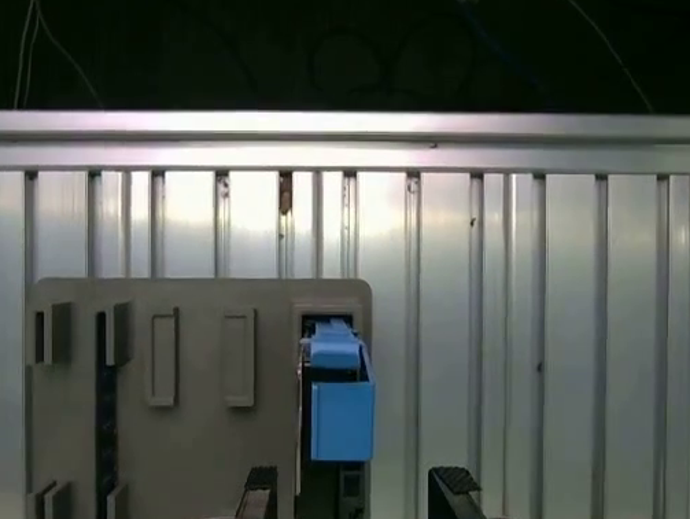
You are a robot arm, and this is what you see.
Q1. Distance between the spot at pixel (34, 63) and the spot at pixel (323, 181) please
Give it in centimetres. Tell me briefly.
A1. I'd say 110.2 centimeters.

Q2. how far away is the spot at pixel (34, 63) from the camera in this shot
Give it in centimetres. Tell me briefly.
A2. The depth is 114.9 centimeters.

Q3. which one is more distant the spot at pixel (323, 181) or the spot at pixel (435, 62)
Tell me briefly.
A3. The spot at pixel (435, 62) lies farther out.

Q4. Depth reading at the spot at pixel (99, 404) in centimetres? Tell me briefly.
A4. Depth: 30.1 centimeters.

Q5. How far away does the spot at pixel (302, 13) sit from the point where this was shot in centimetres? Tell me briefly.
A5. Roughly 118.2 centimeters from the viewpoint.

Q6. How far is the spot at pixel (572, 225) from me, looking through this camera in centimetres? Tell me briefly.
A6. Somewhere near 35.2 centimeters.

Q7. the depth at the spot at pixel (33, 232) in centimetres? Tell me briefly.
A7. Depth: 33.5 centimeters.

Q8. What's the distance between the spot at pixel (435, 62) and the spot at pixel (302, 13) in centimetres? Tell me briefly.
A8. About 30.5 centimeters, straight-line.

